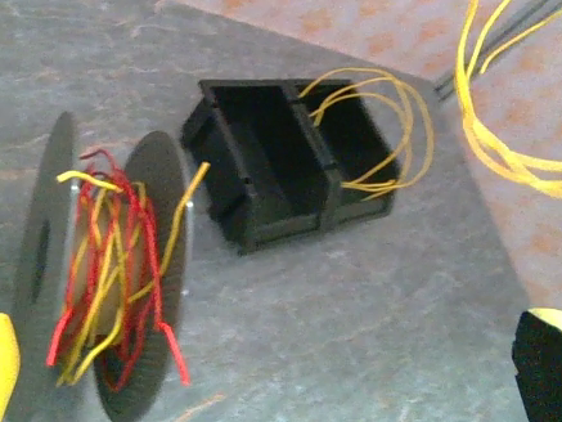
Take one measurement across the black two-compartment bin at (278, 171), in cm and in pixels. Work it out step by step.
Physical size ≈ 18.0 cm
Edge pixels: (268, 80), (309, 233)
Size in pixels = √((309 - 268)² + (233 - 80)²) = 158 px
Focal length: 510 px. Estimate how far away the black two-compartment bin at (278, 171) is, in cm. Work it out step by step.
Depth = focal length × physical size / size in pixels = 510 × 18.0 / 158 = 58.1 cm
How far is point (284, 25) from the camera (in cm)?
79.5
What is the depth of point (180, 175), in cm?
30.8
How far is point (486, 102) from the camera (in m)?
0.932
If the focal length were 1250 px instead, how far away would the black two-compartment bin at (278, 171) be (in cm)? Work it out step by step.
Depth = focal length × physical size / size in pixels = 1250 × 18.0 / 158 = 142.4 cm
